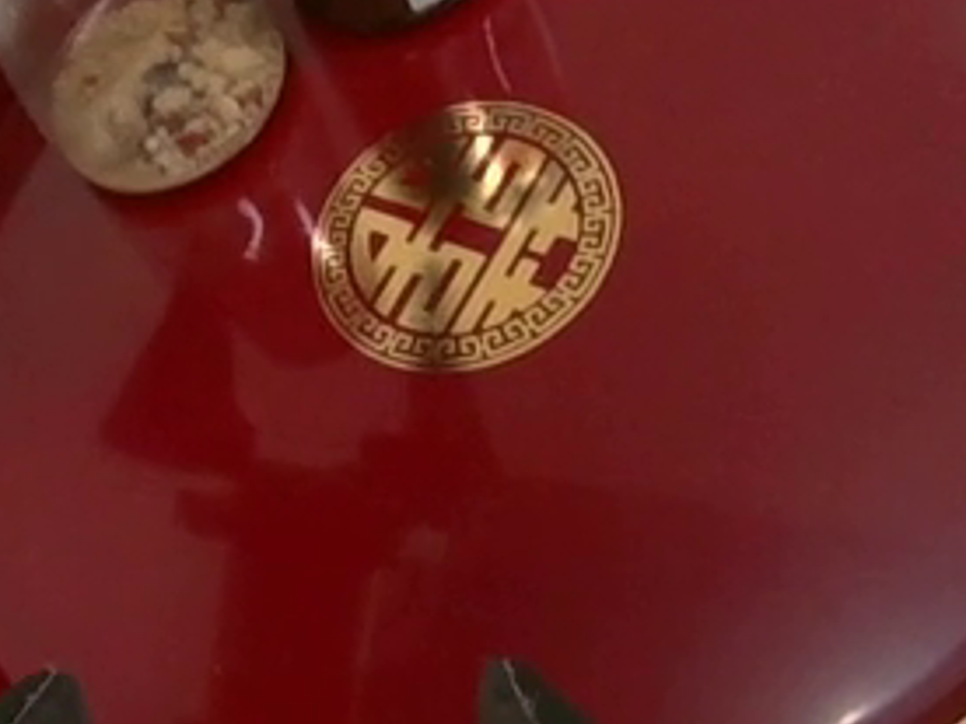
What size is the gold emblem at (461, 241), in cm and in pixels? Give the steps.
Physical size ≈ 7.0 cm
Edge pixels: (325, 310), (610, 167)
Size in pixels = √((610 - 325)² + (310 - 167)²) = 319 px
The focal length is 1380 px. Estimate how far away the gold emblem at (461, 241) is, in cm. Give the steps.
Distance = focal length × physical size / size in pixels = 1380 × 7.0 / 319 = 30.3 cm
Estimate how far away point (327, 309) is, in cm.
31.1
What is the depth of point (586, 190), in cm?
30.0
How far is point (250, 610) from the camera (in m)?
0.289
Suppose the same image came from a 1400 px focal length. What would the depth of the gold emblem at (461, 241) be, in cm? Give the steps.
Distance = focal length × physical size / size in pixels = 1400 × 7.0 / 319 = 30.7 cm
